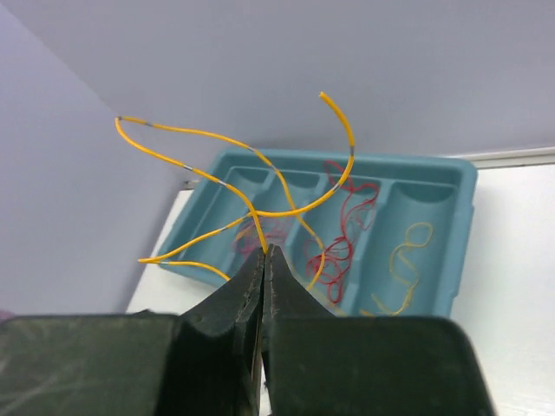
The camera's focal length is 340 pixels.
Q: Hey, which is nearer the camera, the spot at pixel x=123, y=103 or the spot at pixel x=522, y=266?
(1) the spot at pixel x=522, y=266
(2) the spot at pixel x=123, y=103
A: 1
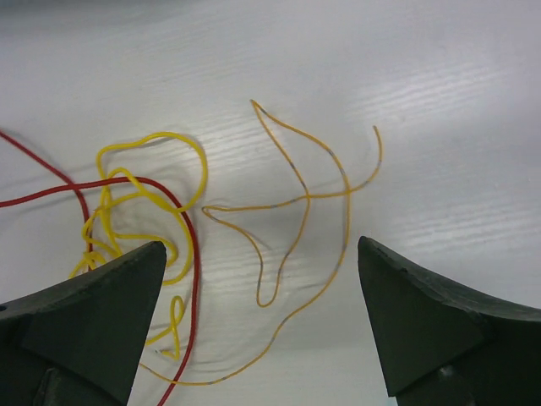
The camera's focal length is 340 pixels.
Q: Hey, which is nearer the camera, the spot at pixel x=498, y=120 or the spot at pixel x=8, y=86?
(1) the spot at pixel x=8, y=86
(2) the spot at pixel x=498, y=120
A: 2
